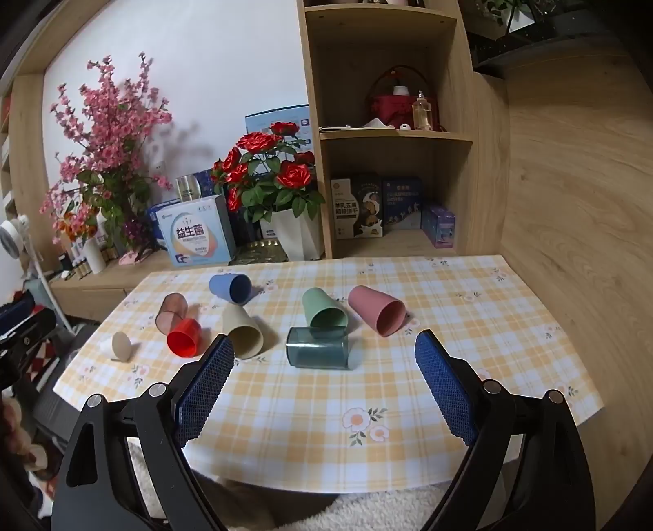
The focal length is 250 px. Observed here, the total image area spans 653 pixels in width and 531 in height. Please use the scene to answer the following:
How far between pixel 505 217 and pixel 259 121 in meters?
0.900

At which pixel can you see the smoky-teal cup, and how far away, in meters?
[317,348], 0.371 meters

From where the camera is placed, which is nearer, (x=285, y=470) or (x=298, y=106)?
(x=285, y=470)

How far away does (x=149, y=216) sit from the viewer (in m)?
1.003

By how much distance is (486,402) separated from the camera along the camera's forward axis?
0.062 meters

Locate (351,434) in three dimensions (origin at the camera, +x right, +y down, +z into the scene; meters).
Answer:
(0.039, 0.221, 0.290)

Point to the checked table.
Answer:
[398, 381]

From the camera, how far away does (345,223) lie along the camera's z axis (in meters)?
0.889

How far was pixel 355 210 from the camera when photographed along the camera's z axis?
863 millimetres

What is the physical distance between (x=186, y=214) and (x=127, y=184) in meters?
0.522

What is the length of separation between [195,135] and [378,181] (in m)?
0.821

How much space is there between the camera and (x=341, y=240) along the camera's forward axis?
911mm

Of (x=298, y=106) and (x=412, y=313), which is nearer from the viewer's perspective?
(x=412, y=313)

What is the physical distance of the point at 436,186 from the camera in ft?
2.877

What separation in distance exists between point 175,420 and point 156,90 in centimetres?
137.2

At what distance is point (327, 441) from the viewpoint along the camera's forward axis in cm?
28.3

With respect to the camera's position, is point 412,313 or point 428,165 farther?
point 428,165

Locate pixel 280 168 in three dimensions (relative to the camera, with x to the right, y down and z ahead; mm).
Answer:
(-102, -253, 576)

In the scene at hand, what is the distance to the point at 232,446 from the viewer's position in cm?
27.7
